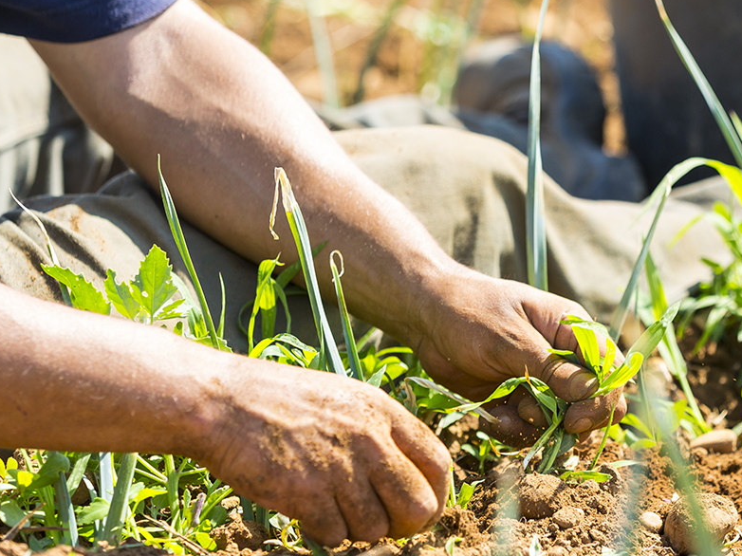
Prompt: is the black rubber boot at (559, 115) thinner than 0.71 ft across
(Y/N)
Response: Y

